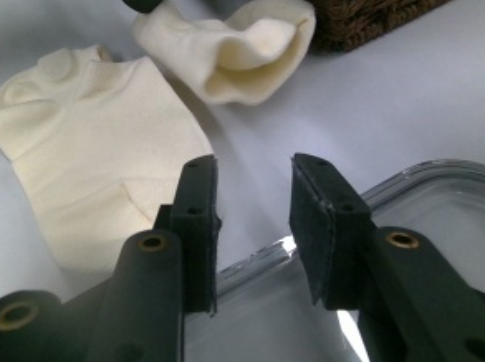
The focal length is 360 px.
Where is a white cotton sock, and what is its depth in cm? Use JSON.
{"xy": [95, 129], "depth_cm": 16.5}
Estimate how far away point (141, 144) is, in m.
0.153
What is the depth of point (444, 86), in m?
0.158
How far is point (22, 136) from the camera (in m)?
0.171
